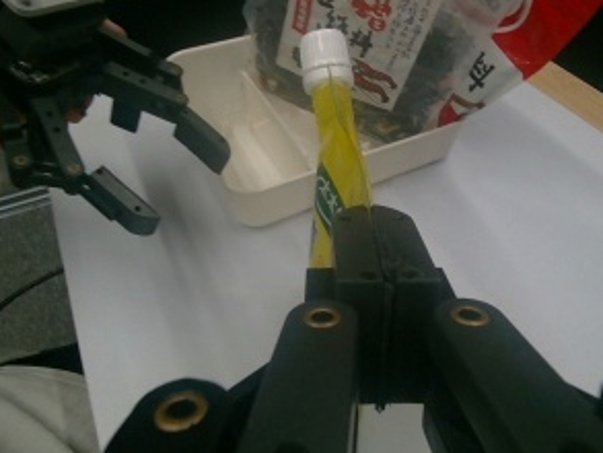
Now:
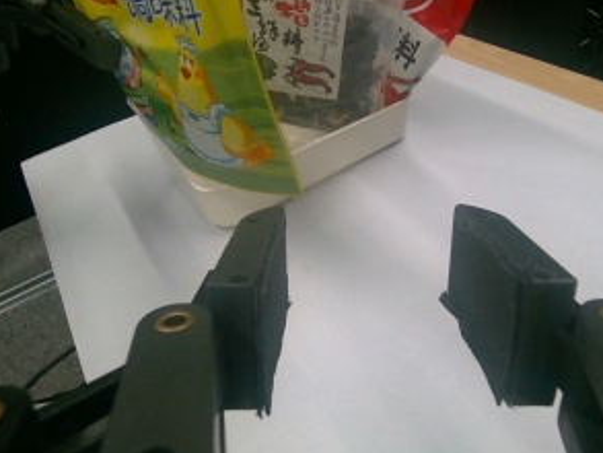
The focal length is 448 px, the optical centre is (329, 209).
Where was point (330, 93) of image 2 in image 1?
[385, 103]
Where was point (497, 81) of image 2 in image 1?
[551, 108]
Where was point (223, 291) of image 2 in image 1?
on the gripper
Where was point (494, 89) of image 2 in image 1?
[548, 117]
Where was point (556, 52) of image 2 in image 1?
[593, 58]
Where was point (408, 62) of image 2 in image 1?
[475, 85]
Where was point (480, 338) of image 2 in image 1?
on the gripper
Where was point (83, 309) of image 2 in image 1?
[88, 293]
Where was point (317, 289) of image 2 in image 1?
hidden
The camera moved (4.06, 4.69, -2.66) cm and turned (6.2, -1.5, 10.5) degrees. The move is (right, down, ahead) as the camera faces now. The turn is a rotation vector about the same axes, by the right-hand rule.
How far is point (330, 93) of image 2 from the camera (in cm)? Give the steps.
Match in image 1: (385, 103)
Lens distortion: small
Without the rotation = (385, 103) rotated by (-6.2, 1.5, -10.5) degrees = (380, 143)
Disparity in x = 380 - 330 = 50 px
Pixels from centre = 380 - 329 = 51 px
Depth = (focal length * move right - pixels from centre * move ahead) / disparity = (448 * 4.06 - 51 * (-2.66)) / 50 = (1818.88 - (-135.66)) / 50 = 1954.54 / 50 = 39.1 cm
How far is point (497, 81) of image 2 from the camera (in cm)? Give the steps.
Match in image 1: (551, 108)
Lens distortion: small
Without the rotation = (551, 108) rotated by (-6.2, 1.5, -10.5) degrees = (543, 118)
Disparity in x = 543 - 497 = 46 px
Pixels from centre = 543 - 329 = 214 px
Depth = (focal length * move right - pixels from centre * move ahead) / disparity = (448 * 4.06 - 214 * (-2.66)) / 46 = (1818.88 - (-569.24)) / 46 = 2388.12 / 46 = 51.9 cm
